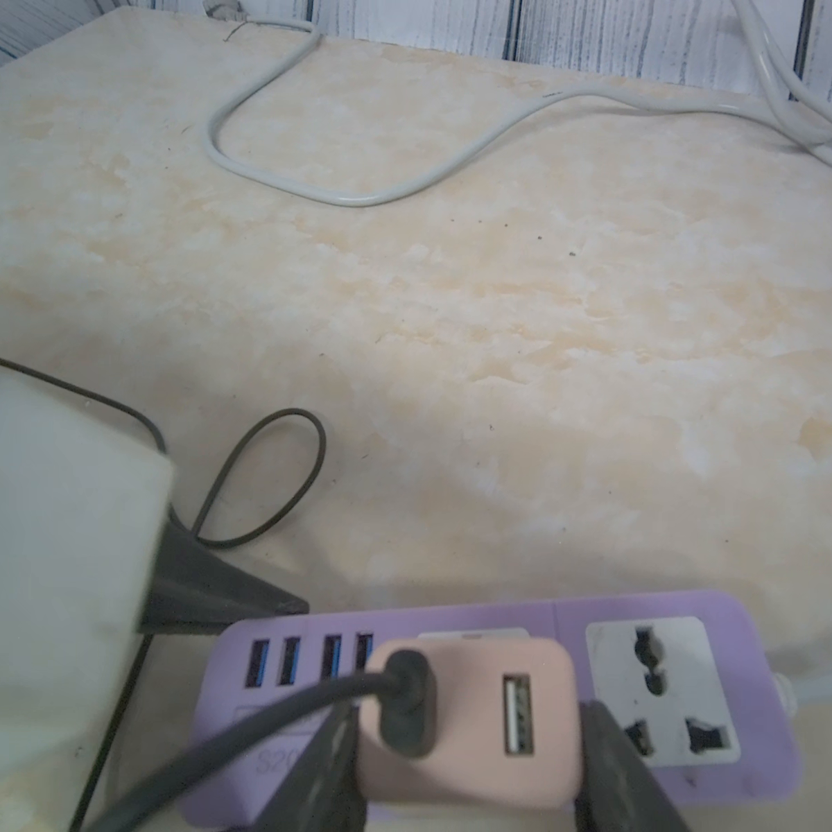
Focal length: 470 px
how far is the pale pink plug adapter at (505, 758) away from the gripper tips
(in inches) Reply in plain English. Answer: 1.0 in.
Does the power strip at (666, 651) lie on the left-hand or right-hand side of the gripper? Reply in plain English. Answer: Going by the photo, right.
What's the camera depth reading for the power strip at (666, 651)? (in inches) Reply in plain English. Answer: 4.6 in or so.
